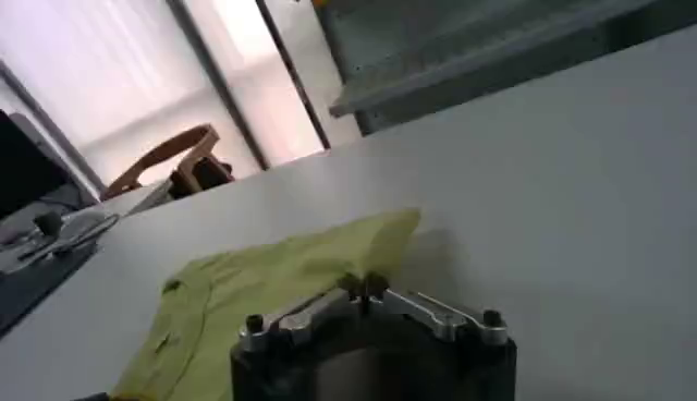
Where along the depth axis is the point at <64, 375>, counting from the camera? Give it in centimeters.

About 36.3cm.

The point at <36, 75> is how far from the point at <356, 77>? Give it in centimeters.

~195.0cm

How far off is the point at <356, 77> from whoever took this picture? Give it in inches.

52.4in from the camera.

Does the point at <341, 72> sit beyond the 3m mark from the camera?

nope

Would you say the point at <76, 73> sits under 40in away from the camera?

nope

